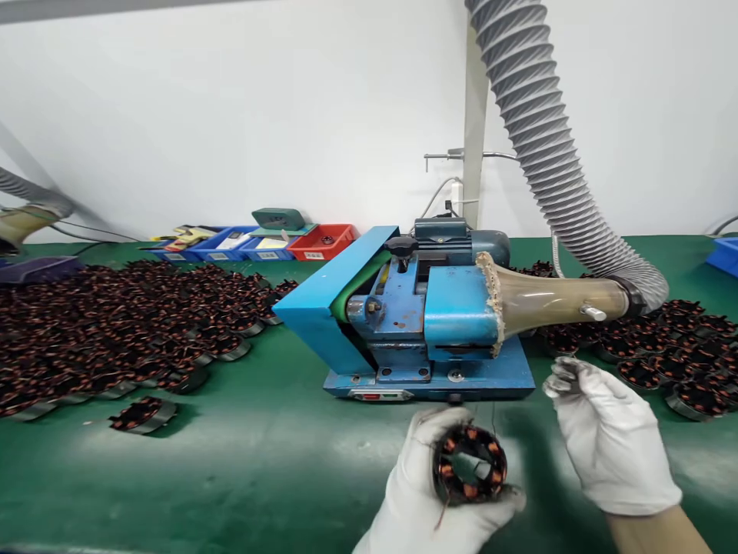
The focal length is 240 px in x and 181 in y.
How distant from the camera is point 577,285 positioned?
23.8cm

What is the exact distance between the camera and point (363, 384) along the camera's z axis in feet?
1.09

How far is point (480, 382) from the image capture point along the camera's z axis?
28.7 centimetres

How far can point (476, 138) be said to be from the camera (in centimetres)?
47.2

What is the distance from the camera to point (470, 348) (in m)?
0.25

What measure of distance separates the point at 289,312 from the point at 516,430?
433 mm

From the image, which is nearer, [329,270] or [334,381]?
[329,270]

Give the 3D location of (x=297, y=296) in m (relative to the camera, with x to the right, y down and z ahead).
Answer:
(-0.063, 0.024, 0.253)

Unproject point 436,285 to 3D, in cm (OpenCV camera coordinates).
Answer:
(8.1, 1.3, 28.3)

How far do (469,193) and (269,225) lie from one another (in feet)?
2.11

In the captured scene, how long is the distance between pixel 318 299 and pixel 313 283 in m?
0.04

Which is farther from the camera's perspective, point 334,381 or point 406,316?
point 334,381

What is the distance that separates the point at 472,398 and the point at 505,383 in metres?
0.05

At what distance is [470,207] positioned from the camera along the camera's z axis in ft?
1.94

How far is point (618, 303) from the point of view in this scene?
0.22m

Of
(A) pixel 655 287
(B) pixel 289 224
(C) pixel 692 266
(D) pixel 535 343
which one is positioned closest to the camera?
(A) pixel 655 287

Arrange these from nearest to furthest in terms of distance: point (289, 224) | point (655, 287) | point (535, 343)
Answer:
point (655, 287) < point (535, 343) < point (289, 224)

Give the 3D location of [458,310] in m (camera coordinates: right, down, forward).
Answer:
(0.089, 0.045, 0.233)

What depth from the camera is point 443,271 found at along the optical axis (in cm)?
31.2

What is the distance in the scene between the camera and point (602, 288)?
22.9 centimetres

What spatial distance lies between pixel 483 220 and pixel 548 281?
20.84 inches

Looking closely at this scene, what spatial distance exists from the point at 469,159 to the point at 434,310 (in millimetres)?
498

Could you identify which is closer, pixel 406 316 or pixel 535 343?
pixel 406 316
